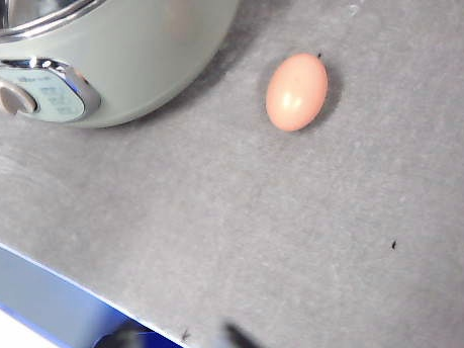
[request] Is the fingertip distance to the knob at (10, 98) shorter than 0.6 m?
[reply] Yes.
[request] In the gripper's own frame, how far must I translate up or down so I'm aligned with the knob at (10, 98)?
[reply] Up: 4.8 cm.
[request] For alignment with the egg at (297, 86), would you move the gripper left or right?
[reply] Right.
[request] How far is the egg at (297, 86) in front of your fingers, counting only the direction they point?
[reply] Approximately 23.4 cm.
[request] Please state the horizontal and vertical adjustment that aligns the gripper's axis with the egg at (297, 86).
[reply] Right: 8.7 cm, up: 5.7 cm.
